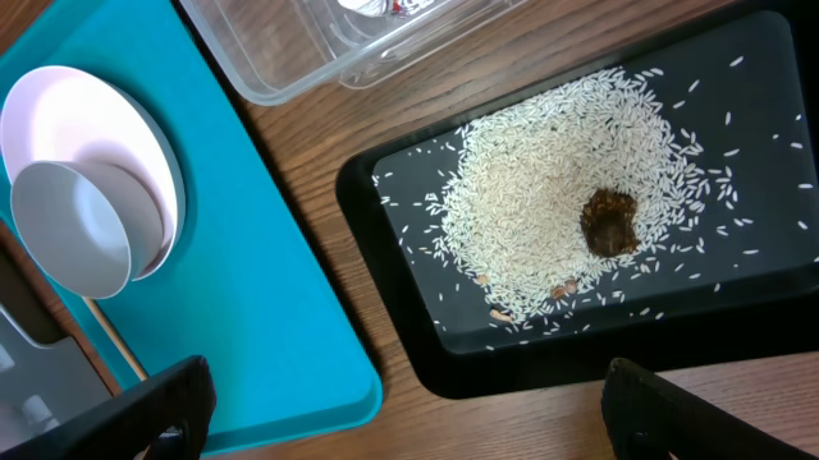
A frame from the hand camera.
1. Lateral shift needed to align the end effector with the teal tray at 237,306?
0.16 m to the left
2. Lateral shift needed to align the end effector with the small white cup at 83,208?
0.30 m to the left
3. Lateral shift needed to align the end effector with the round white plate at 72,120?
0.29 m to the left
4. Lateral shift needed to align the end effector with the black tray at 746,323?
0.21 m to the right
5. Along the line the hand is pointing, how far ahead of the fingertips does the black tray at 746,323 lie?
0.14 m
